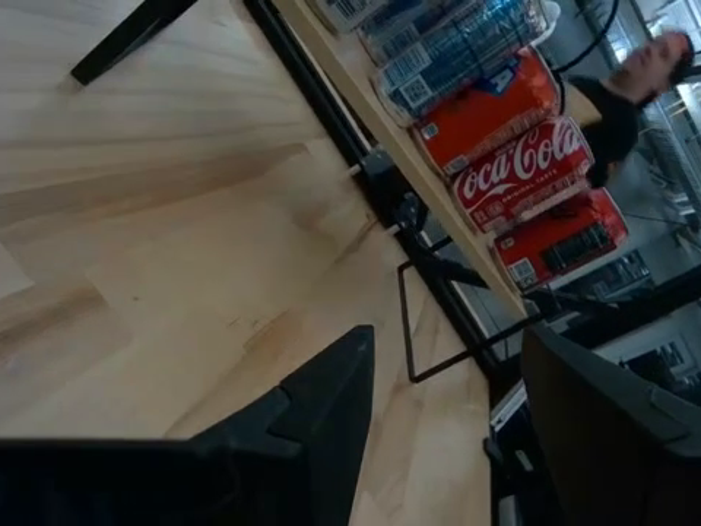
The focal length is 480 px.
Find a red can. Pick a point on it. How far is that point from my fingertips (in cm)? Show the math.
Where the fingertips would meet: pixel (451, 350), depth ≈ 11.0 cm
Red can: pixel (529, 176), depth ≈ 41.1 cm
Forward = object depth − fingertip depth = 41.1 − 11.0 = 30.1 cm
Right of the fingertips ≈ 9.6 cm
Down from the fingertips ≈ -9.8 cm
Distance = √(forward² + right² + down²) = √(30.1² + 9.6² + (-9.8)²) = 33.1 cm
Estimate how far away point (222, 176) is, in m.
0.400
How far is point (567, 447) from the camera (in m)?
0.082
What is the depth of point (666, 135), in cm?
413.5
